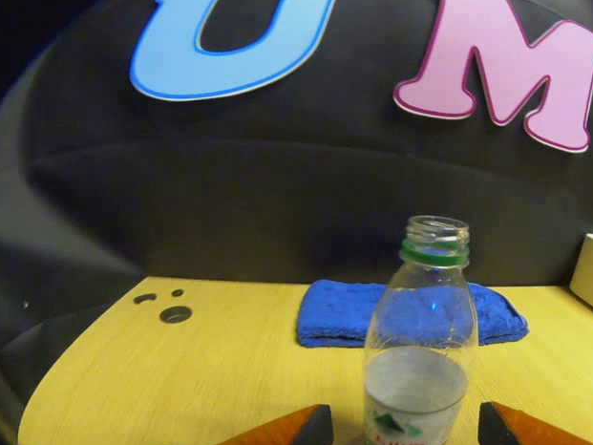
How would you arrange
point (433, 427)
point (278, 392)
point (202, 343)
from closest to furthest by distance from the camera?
point (433, 427)
point (278, 392)
point (202, 343)

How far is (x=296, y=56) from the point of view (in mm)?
351

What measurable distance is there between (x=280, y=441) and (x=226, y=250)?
1.347ft

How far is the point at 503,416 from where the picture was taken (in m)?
0.09

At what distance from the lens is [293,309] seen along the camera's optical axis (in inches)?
17.28

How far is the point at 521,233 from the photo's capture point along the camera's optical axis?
42.6 centimetres

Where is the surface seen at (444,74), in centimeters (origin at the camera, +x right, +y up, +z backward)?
(17.1, 23.6, -33.4)

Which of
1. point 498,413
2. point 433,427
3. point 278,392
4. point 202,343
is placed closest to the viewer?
point 498,413

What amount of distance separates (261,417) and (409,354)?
20.6 centimetres

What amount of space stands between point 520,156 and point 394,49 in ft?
0.88

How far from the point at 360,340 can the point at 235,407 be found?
18.0 cm

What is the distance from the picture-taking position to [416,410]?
114mm

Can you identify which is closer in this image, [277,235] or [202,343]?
[202,343]

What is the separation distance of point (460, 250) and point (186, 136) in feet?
1.36

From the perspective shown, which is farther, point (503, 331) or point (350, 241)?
point (350, 241)

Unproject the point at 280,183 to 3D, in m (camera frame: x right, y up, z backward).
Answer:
(-0.025, 0.062, -0.435)

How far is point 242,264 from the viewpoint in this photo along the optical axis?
500 mm

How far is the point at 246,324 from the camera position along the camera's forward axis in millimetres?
404

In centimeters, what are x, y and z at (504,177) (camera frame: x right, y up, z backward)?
(30.9, 9.3, -38.7)

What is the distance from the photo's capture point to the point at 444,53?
0.32 m

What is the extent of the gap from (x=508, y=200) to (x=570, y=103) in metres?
0.23

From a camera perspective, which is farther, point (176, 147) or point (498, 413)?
point (176, 147)

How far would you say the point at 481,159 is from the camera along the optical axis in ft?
1.25
